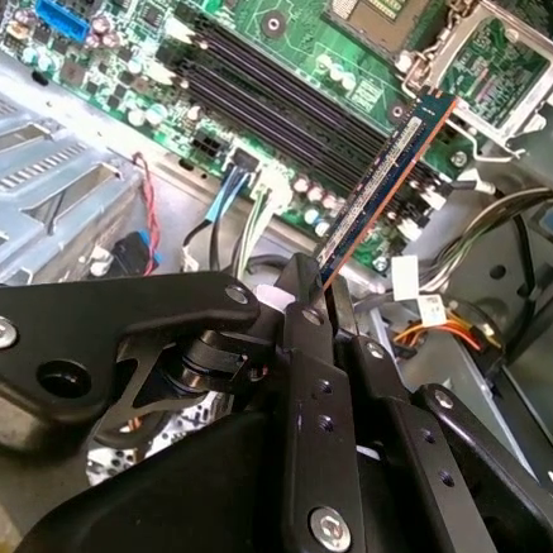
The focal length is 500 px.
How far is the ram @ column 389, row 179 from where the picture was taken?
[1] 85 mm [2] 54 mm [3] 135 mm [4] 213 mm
3
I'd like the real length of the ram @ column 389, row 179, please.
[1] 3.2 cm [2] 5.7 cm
2
